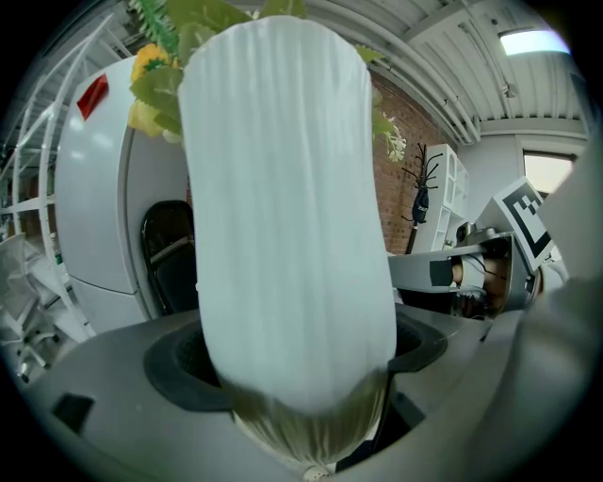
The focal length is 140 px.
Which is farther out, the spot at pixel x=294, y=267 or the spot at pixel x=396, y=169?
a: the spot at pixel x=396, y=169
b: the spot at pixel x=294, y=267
a
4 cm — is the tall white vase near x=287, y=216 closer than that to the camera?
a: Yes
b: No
b
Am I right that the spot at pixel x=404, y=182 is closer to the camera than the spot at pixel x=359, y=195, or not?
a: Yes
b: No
b
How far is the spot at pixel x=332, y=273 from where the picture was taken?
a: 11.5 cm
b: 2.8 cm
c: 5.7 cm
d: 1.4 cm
c
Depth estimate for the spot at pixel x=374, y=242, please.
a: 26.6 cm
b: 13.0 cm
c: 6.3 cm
c
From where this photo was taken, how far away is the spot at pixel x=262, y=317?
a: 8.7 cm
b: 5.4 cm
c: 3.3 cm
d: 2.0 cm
b
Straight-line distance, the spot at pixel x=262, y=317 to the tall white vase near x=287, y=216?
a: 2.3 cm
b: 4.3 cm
b
